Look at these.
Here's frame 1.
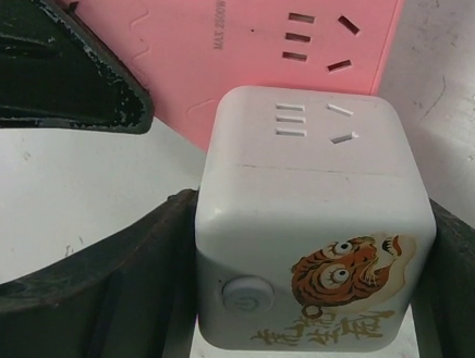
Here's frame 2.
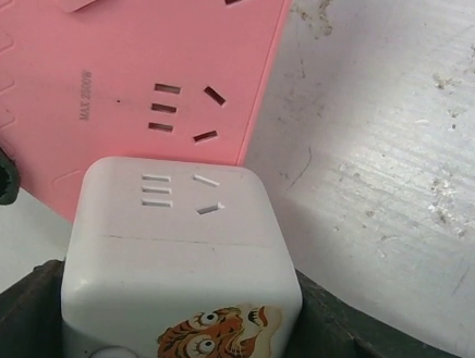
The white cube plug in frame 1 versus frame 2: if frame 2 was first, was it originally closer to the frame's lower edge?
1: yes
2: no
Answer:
1
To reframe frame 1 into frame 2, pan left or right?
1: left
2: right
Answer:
2
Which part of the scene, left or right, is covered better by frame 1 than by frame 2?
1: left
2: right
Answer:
1
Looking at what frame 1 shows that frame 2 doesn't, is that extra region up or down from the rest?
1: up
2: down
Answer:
2
